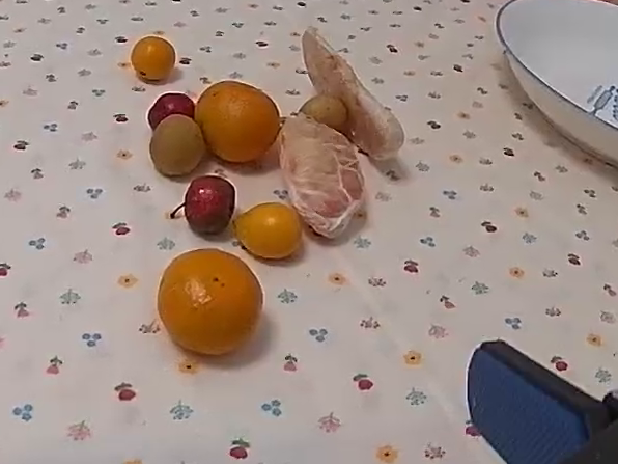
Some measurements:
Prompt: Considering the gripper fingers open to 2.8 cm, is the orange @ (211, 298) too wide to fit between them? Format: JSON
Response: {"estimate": true}

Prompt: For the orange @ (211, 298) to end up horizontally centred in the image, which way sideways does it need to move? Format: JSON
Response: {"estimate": "right"}

